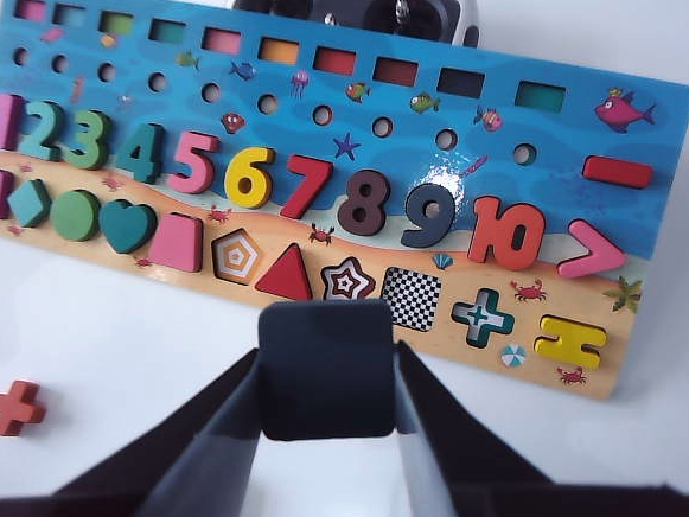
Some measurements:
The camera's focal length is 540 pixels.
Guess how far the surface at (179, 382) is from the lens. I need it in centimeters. Close to 33.6 cm.
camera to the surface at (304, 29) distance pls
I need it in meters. Roughly 0.319 m from the viewpoint.
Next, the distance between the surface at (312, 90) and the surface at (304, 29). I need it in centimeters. Somewhere around 3.6 cm.
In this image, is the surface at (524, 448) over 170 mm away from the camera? yes
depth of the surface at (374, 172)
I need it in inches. That's 12.0 in.
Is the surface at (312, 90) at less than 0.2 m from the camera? no
